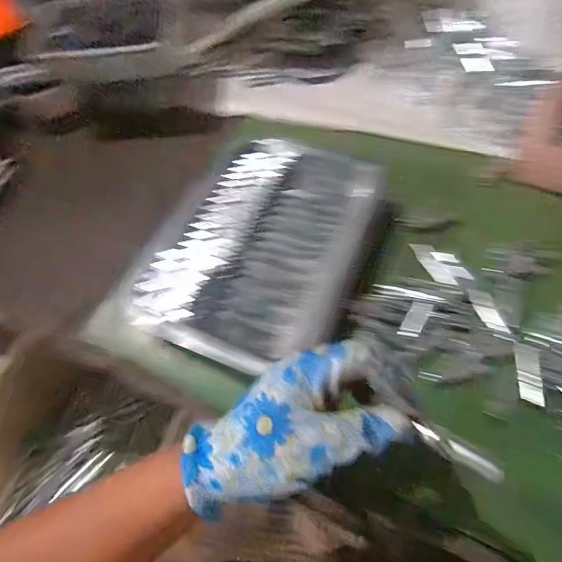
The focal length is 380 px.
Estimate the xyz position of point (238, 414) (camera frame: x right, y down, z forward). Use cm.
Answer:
(-2.4, 7.4, 21.2)

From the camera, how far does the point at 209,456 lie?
0.683ft

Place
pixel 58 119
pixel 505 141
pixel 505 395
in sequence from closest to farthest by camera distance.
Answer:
pixel 505 395
pixel 505 141
pixel 58 119

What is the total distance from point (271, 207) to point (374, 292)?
0.464ft

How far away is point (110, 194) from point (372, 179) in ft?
1.275

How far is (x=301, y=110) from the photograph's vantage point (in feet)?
1.794

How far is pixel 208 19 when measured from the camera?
52.0 cm

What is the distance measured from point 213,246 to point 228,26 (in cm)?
35.5

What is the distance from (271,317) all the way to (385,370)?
0.538 ft

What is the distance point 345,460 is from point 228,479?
6.2cm

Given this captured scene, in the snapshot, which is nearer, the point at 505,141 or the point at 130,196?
the point at 505,141

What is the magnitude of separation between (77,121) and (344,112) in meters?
0.372

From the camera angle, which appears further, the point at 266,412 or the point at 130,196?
the point at 130,196

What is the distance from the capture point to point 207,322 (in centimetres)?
34.9

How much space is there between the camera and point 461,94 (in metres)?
0.498

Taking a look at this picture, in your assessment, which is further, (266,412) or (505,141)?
(505,141)

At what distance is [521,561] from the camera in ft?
0.874

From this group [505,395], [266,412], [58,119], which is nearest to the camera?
[266,412]

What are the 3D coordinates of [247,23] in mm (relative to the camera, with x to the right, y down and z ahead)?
(-48, -365, 541)

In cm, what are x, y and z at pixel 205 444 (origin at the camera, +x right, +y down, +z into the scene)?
(-4.2, 9.1, 21.3)

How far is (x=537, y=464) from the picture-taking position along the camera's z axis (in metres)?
0.299

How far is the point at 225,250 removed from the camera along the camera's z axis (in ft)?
1.252

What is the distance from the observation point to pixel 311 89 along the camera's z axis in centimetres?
55.3
